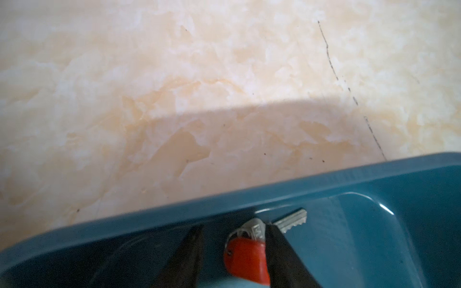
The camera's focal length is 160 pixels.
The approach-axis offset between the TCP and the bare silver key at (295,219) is 2.0 centimeters.
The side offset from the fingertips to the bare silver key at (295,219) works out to 4.6 centimeters right.
